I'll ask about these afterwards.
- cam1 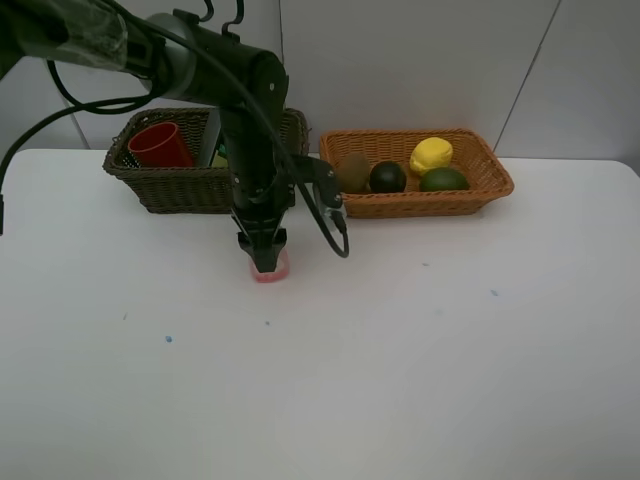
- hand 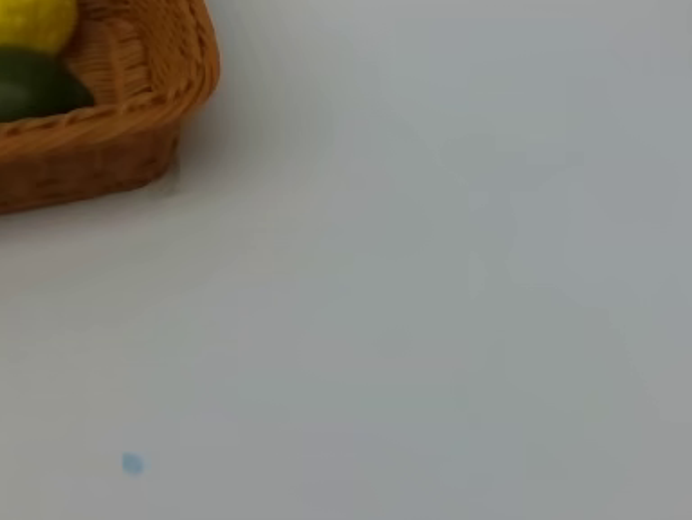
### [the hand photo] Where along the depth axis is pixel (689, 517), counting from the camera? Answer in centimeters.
39.8cm

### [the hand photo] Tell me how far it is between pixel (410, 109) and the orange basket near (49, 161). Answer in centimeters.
18.5cm

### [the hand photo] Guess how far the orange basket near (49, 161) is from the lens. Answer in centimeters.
48.9cm

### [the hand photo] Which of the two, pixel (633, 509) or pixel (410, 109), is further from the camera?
pixel (410, 109)

